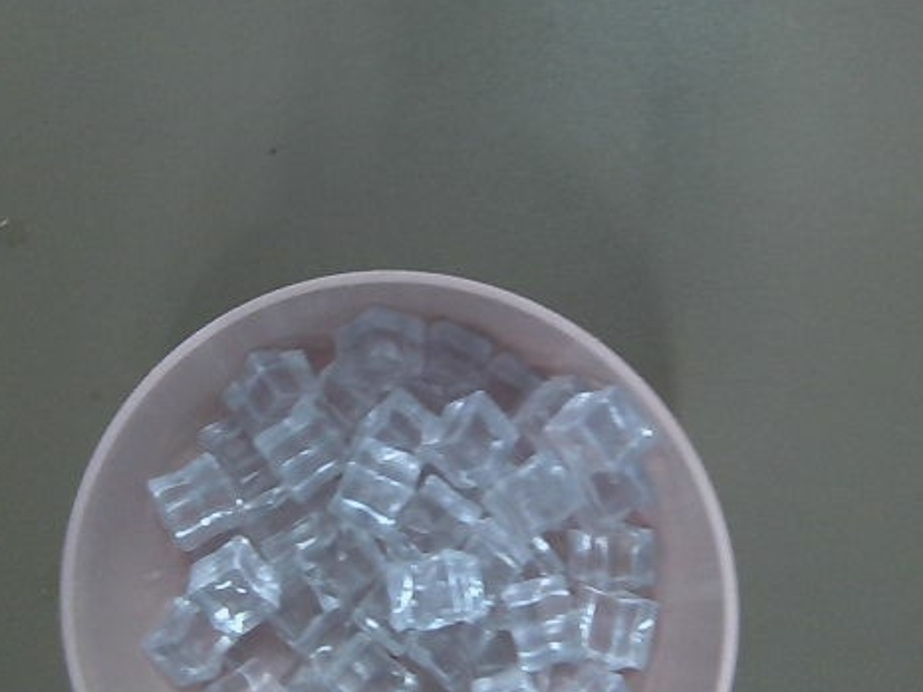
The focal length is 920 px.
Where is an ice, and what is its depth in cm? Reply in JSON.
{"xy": [197, 496], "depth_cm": 30.7}
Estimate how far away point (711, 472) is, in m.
0.355
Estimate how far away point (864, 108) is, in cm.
34.6
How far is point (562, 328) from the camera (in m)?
0.263
